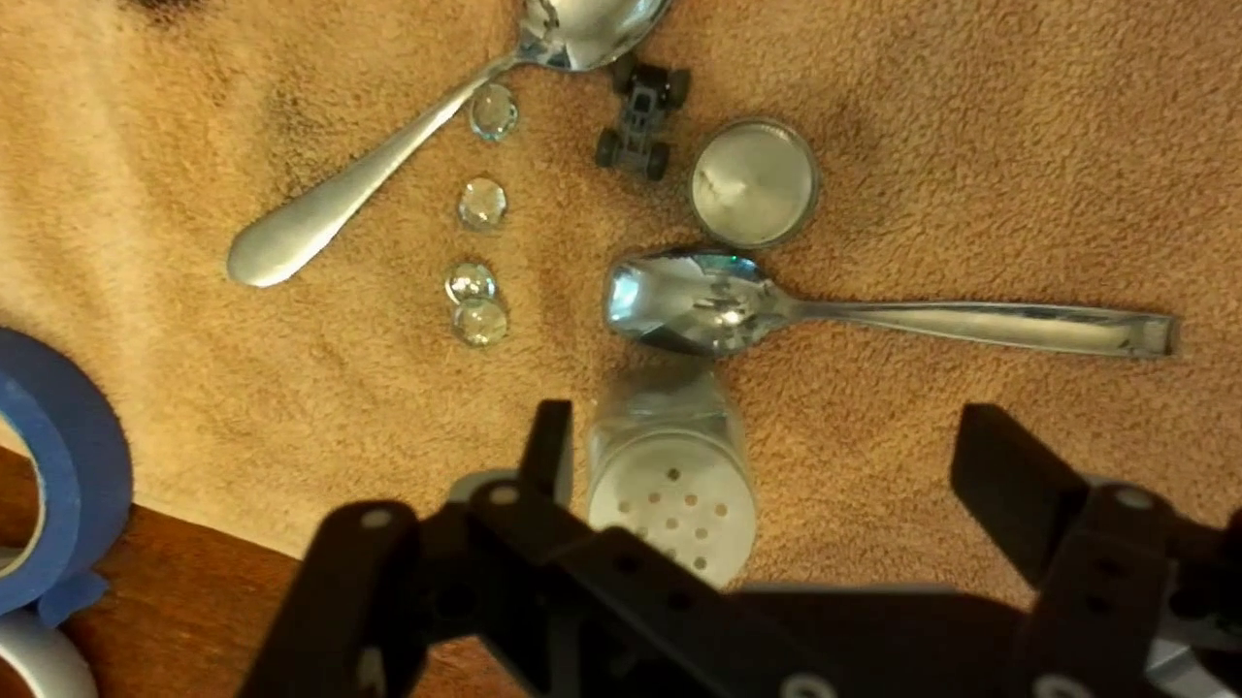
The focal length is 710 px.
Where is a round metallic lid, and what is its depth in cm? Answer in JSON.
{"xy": [755, 185], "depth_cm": 25.1}
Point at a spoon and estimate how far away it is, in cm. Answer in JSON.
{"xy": [970, 319], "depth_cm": 25.4}
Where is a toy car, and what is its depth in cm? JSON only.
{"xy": [638, 121], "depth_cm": 23.8}
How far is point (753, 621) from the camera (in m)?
0.078
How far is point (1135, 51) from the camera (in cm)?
24.1
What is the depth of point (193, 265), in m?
0.263
